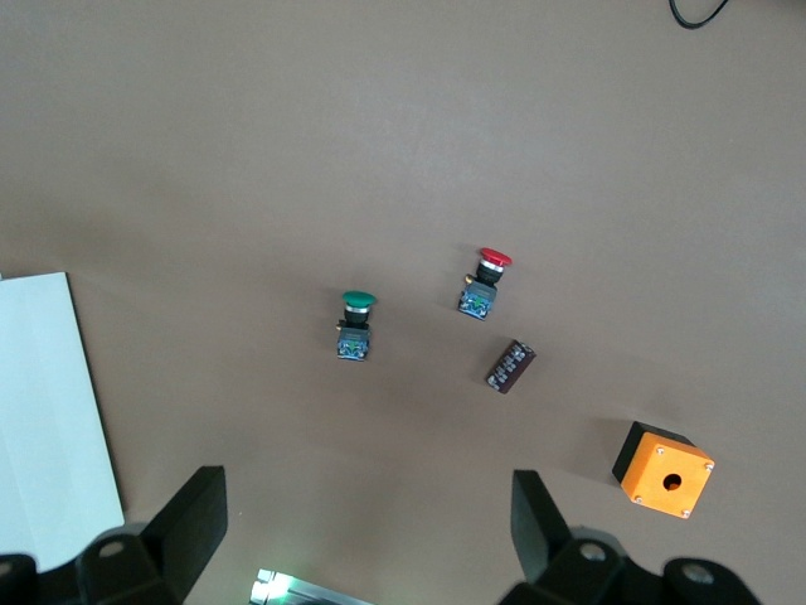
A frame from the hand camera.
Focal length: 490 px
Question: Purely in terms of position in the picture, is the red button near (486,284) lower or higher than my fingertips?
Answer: higher

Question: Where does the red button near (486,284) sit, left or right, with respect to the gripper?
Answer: right

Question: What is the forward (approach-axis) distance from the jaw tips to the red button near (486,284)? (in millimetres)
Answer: about 407 millimetres

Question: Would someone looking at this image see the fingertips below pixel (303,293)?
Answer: yes

